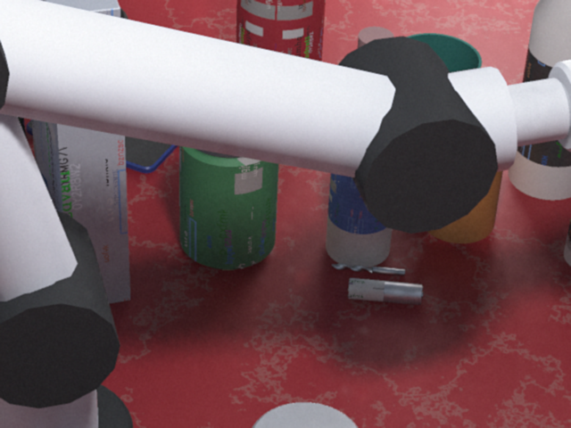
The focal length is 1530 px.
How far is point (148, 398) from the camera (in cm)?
126.5
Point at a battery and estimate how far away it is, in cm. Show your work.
Position in the image: (384, 291)
Edge pixels: (349, 288), (422, 294)
Span in the image = sqrt((422 - 349)^2 + (294 - 288)^2) = 73 px
Actual span ≈ 6.5 cm
Distance = focal length * actual span / span in the image = 1530 * 6.5 / 73 = 136.2 cm
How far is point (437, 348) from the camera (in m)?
1.324
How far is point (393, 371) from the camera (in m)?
1.300
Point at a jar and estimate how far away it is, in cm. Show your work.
Position in the image: (227, 208)
Edge pixels: (179, 207), (276, 211)
Span in the image = sqrt((276 - 179)^2 + (211 - 207)^2) = 97 px
Actual span ≈ 8.6 cm
Distance = focal length * actual span / span in the image = 1530 * 8.6 / 97 = 135.6 cm
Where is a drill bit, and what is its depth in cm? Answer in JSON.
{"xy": [371, 269], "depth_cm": 139.5}
